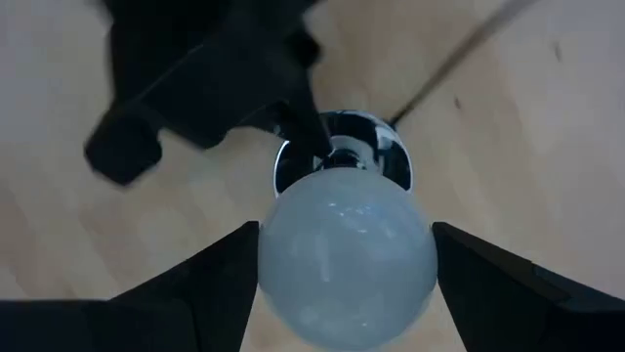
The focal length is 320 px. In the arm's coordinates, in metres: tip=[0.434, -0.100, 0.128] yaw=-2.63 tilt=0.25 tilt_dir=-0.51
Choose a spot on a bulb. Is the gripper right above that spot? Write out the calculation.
Bulb: at (348, 249)
Where the gripper would land: (345, 231)
Offset right in the picture ≈ 0.001 m
Offset up in the picture ≈ 0.000 m
Picture right, in the arm's axes = (cos(yaw), sin(yaw)) = (cos(-2.63), sin(-2.63)) = (-0.872, -0.490)
Picture up, in the arm's axes = (-sin(yaw), cos(yaw)) = (0.490, -0.872)
Move = offset right * picture right + offset up * picture up = 0.001 * (-0.872, -0.490) + 0.000 * (0.490, -0.872) = (-0.001, 0.000) m
Target = tip + move = (0.434, -0.100) + (-0.001, 0.000) = (0.433, -0.100) m
Distance to move = sqrt((-0.001)^2 + 0.000^2) = 0.001 m
Lined up (within 0.02 m)? 0.001 < 0.02, so yes
